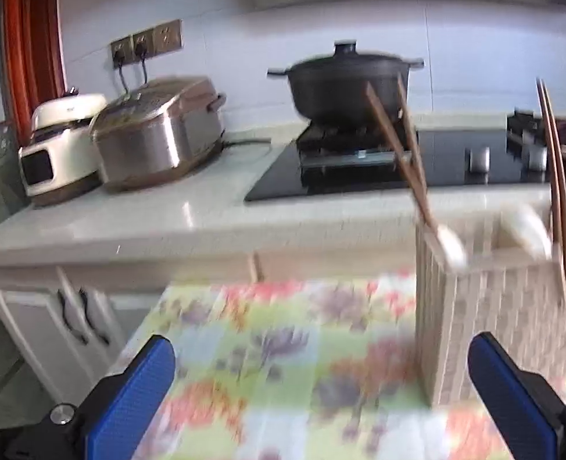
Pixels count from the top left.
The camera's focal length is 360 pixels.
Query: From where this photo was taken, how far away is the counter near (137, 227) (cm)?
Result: about 50.2 cm
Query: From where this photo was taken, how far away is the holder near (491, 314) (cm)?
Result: about 20.0 cm
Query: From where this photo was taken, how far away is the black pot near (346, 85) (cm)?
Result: about 54.8 cm
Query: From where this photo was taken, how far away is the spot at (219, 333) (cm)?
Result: about 40.2 cm
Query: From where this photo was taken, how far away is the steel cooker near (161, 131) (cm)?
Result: about 65.2 cm
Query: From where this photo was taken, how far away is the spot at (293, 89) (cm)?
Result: about 61.7 cm
